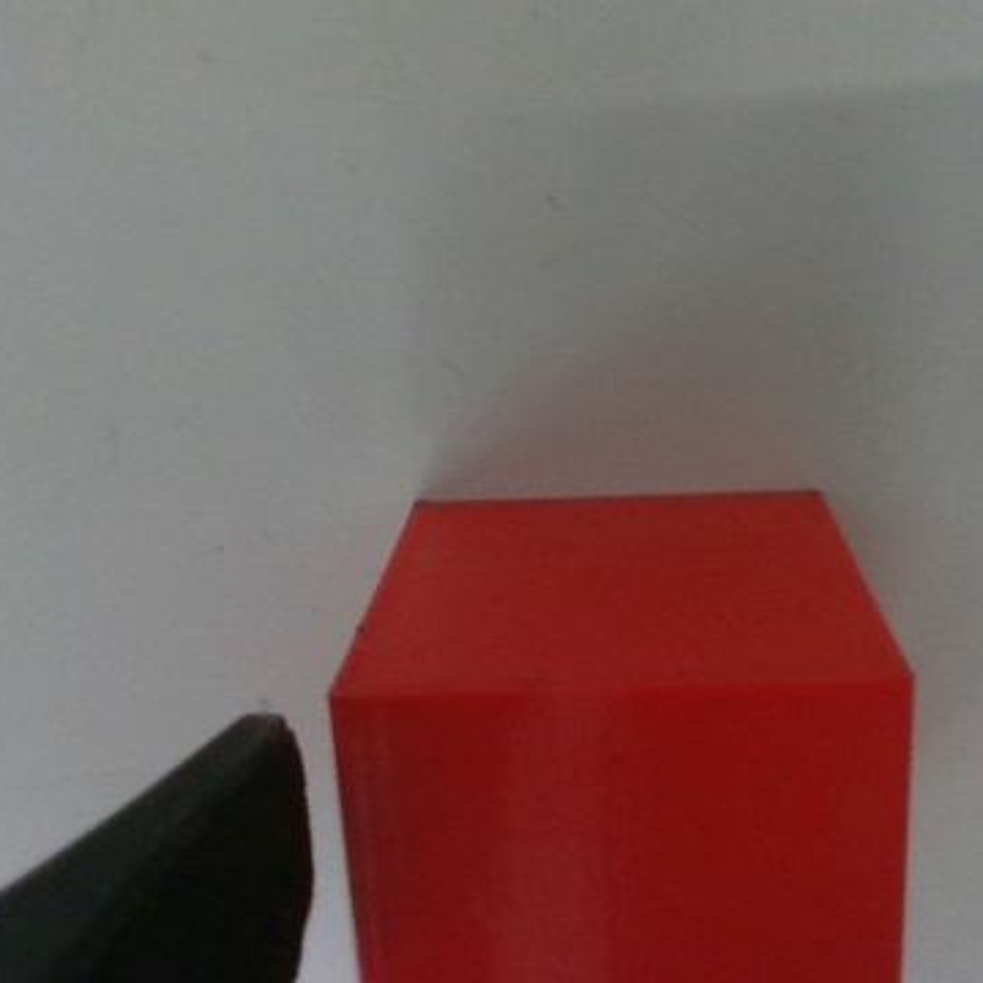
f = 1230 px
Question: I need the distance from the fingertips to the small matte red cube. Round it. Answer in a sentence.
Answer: I estimate 1in.

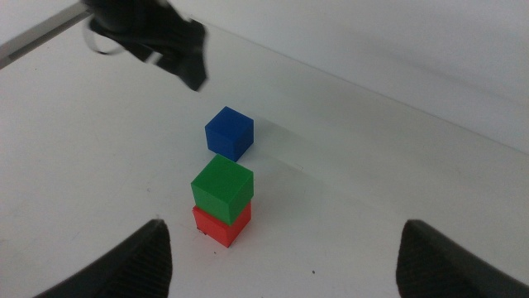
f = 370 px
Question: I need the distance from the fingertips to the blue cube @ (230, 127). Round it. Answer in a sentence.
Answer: I estimate 17in.

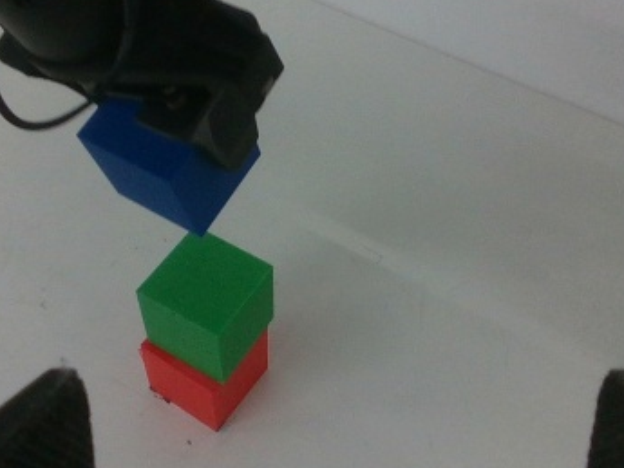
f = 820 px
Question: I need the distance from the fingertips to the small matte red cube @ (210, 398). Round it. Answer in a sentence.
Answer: I estimate 13in.

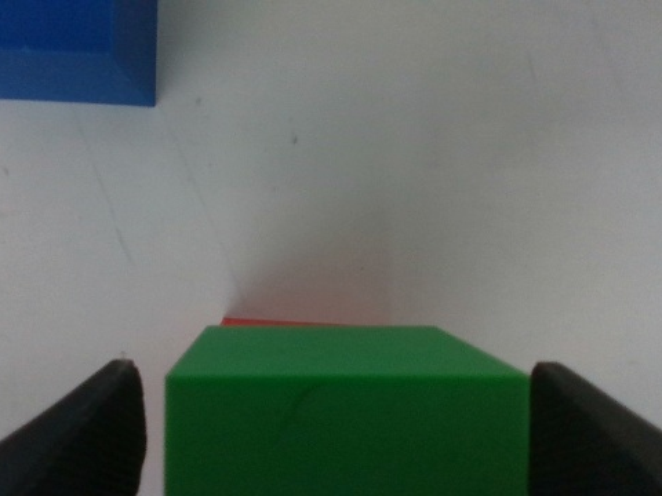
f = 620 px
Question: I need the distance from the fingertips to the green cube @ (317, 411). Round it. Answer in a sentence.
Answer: I estimate 1in.

